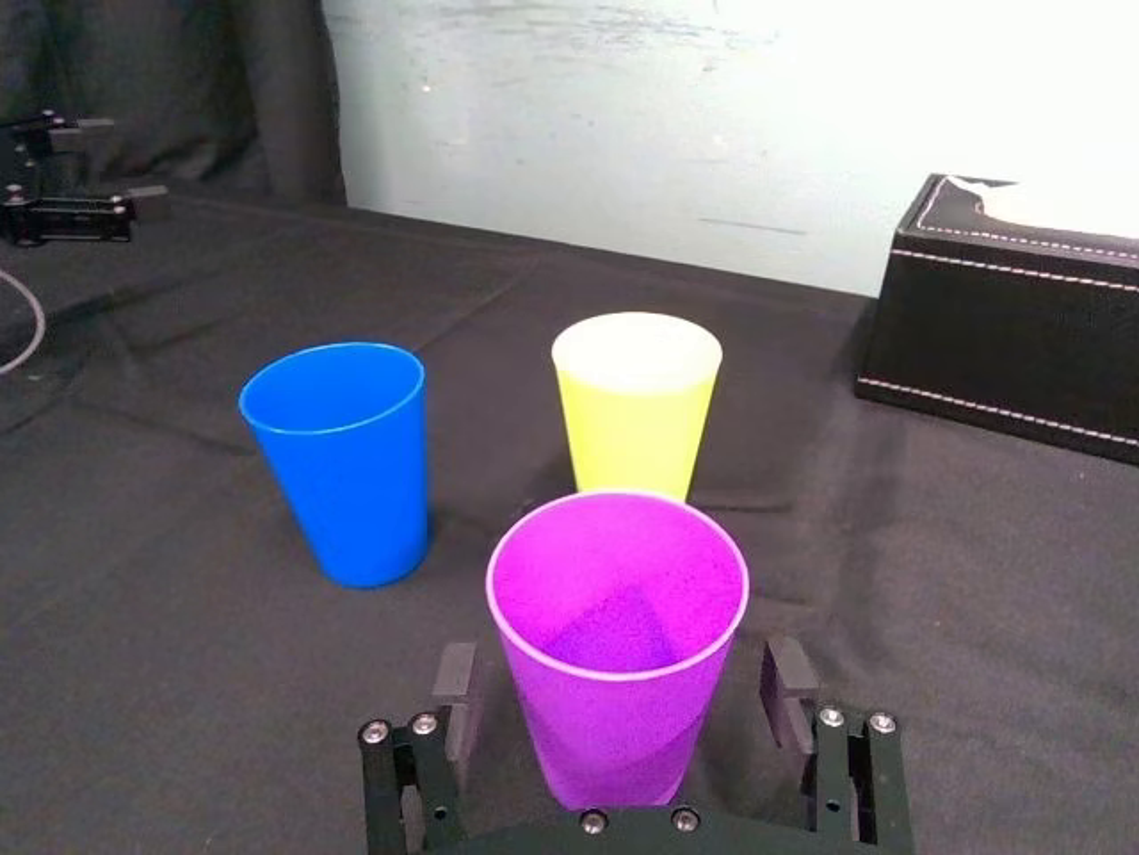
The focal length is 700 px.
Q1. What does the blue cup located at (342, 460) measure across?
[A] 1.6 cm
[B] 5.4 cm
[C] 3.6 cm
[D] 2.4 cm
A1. B

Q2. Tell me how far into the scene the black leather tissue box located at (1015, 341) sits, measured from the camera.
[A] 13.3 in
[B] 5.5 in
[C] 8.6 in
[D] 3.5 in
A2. A

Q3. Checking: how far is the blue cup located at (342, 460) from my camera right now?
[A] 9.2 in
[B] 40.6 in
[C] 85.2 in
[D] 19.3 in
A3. A

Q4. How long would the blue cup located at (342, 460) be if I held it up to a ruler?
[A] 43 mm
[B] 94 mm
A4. B

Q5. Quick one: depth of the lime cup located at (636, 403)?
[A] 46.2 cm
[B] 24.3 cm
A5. B

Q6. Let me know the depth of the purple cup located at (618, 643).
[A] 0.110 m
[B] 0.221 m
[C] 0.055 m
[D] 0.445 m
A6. B

